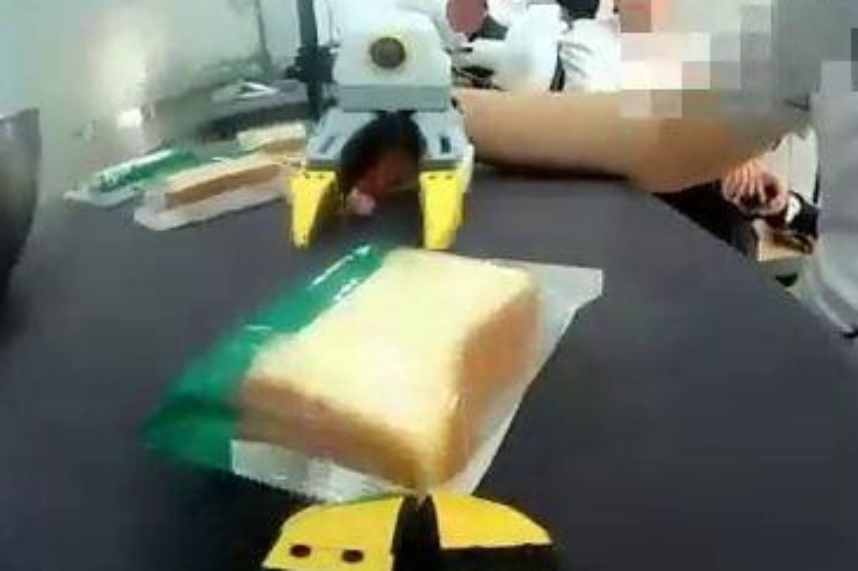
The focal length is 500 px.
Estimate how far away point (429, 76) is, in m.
0.296
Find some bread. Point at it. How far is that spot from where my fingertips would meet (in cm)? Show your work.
Where the fingertips would meet: at (386, 477), depth ~ 12.4 cm
Bread: at (389, 386), depth ~ 12.9 cm
Forward = object depth - fingertip depth = 12.9 - 12.4 = 0.5 cm
Right of the fingertips ~ 0.1 cm
Down from the fingertips ~ -2.4 cm
Straight-line distance = sqrt(forward**2 + right**2 + down**2) = sqrt(0.5**2 + 0.1**2 + (-2.4)**2) = 2.5 cm
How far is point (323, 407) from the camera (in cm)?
12.4
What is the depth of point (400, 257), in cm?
19.1
